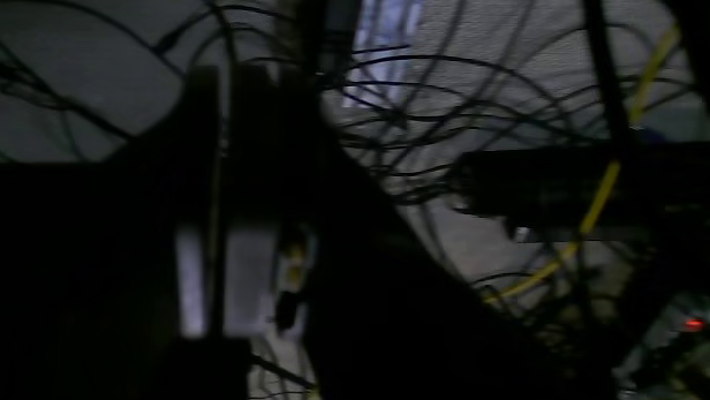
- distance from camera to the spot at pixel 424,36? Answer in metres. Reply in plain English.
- Depth: 0.733 m.
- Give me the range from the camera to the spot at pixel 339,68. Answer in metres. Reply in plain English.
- I'd say 0.749 m.
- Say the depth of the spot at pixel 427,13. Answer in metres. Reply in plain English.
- Looks like 0.709 m.
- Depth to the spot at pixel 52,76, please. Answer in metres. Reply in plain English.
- 0.740 m.
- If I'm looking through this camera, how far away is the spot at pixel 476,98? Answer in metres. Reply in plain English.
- Somewhere near 0.804 m.
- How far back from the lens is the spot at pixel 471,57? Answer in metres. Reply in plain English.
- That's 0.765 m.
